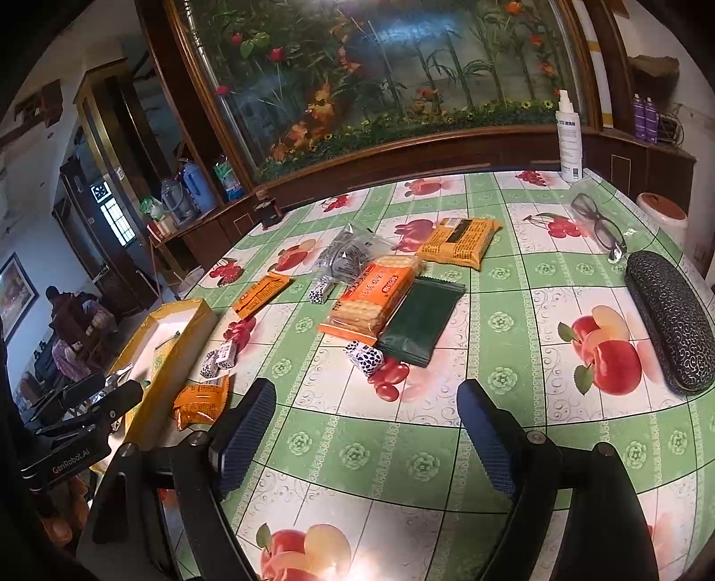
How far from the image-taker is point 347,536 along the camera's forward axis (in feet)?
0.42

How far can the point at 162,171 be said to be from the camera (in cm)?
155.6

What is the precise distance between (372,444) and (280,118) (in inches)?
56.30

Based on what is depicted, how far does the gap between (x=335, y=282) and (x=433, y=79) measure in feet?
3.67

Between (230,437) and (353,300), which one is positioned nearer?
(230,437)

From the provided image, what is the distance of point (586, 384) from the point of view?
0.14m

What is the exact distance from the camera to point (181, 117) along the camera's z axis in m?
1.03

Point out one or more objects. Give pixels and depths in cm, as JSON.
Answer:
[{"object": "small black-and-white wrapped candy", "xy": [363, 358], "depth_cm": 21.7}, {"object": "dark green flat sachet", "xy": [420, 321], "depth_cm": 23.6}, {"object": "orange pouch", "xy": [201, 397], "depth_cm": 24.0}]

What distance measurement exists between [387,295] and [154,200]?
2.15 m

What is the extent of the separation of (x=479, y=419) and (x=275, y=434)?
179mm

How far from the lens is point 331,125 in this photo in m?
1.07

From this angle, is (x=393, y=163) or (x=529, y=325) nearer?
(x=529, y=325)

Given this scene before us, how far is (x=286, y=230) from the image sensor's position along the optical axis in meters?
0.55

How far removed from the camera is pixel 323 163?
1154mm

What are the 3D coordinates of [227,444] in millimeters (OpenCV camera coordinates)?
(-42, 42, 70)

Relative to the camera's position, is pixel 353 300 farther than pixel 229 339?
No

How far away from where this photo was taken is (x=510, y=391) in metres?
0.17

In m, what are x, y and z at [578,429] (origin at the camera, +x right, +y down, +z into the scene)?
(0.139, 0.079, 0.126)
